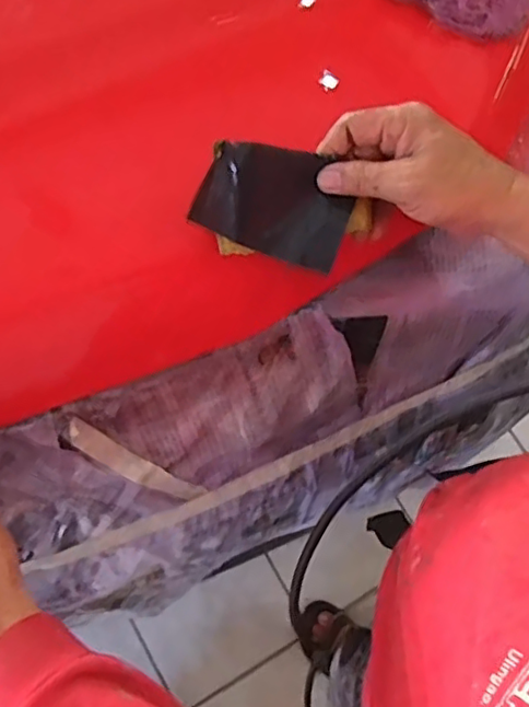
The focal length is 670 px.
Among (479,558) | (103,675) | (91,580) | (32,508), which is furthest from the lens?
(91,580)

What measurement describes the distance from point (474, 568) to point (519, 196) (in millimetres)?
244

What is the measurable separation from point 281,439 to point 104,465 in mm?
145

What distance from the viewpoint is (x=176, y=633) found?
130.9 cm

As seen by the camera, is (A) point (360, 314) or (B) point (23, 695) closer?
(B) point (23, 695)

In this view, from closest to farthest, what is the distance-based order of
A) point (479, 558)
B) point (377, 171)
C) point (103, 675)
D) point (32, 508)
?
point (479, 558), point (103, 675), point (377, 171), point (32, 508)

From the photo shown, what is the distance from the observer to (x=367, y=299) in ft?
1.754

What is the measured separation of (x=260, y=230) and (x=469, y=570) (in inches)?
10.24

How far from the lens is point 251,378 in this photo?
53.7cm

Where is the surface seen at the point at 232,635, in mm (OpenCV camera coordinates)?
(-64, 573, 1344)

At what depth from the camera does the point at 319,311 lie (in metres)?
0.524

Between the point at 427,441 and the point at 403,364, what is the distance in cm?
15.7

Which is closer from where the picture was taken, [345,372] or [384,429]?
[345,372]

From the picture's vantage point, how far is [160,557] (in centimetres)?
60.0

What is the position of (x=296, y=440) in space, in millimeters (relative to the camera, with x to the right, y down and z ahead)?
(29, 76, 578)

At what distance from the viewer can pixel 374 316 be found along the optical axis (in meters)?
0.534

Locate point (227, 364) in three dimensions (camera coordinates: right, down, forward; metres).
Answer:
(-0.028, 0.009, 0.524)

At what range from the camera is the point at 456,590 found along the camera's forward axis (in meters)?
0.347

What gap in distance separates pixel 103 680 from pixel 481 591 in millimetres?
218

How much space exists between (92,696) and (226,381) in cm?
24.1

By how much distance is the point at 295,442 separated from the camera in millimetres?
578

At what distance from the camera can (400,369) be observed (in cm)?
59.2
